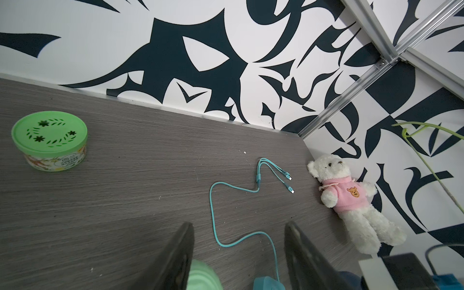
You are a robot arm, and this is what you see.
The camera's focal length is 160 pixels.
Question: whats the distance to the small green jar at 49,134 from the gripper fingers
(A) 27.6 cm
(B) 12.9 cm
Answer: (A)

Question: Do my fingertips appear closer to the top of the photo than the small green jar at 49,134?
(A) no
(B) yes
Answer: (A)

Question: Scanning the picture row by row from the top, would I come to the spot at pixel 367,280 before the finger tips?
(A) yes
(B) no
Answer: (B)

